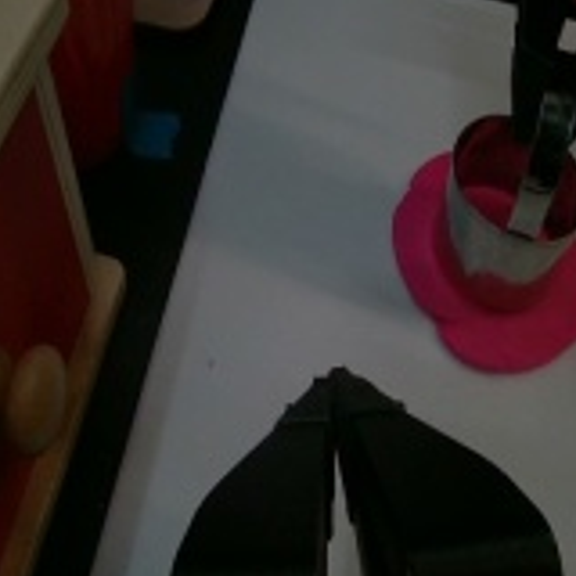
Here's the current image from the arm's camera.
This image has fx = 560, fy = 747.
How far off is point (293, 95) from whoever took this picture, in centimetres?
Answer: 29.6 cm
Depth reading at point (574, 264), in centimetres?
Answer: 25.0 cm
Tell me the distance from the viewpoint to point (102, 549). (in centimetres)
Answer: 18.6 cm
Estimate the distance between the camera and point (217, 275). (in centimetres)
Answer: 24.0 cm
Distance of point (12, 149) from the lens, in centimetres?
Answer: 15.5 cm
